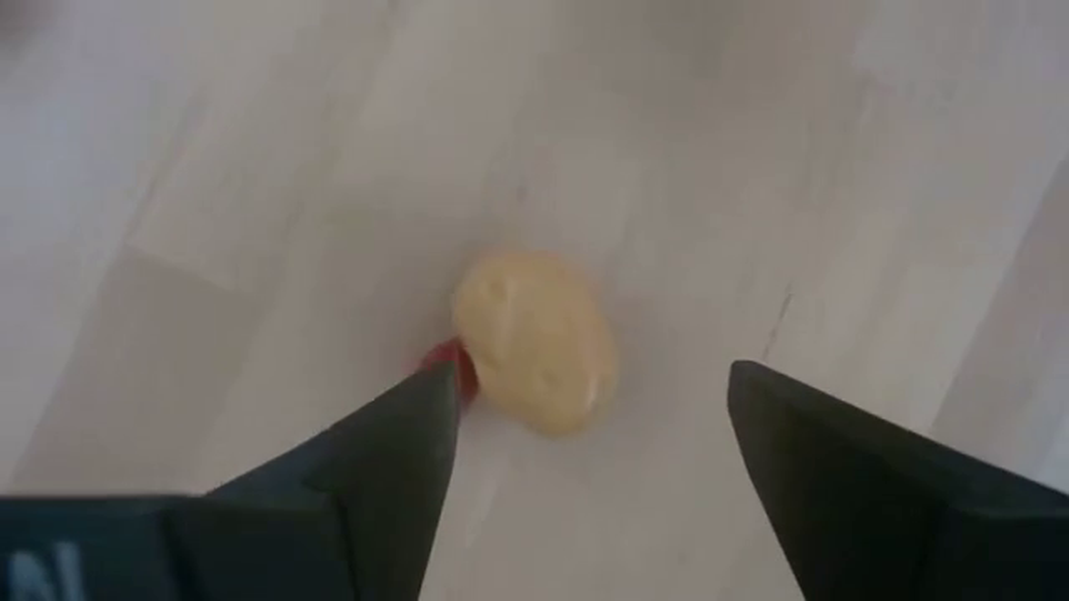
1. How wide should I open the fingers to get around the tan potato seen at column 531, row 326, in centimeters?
4.0 cm
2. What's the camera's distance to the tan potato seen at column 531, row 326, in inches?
5.9 in
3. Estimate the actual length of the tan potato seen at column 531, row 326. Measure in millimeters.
57 mm
